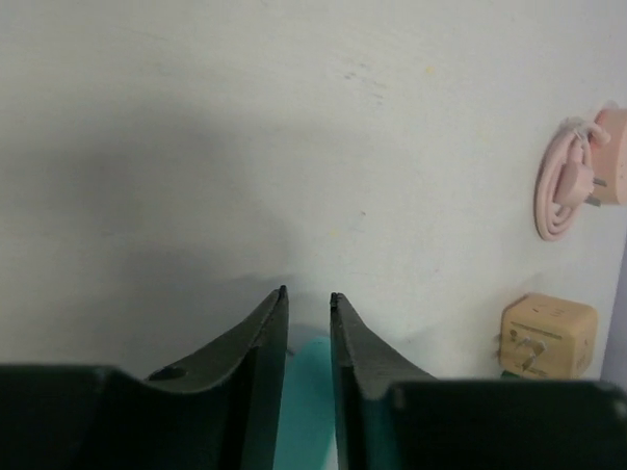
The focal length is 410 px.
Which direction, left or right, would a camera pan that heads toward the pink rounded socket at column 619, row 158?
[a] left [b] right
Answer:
[b] right
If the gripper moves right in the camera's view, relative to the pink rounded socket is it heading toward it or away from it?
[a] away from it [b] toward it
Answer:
[b] toward it
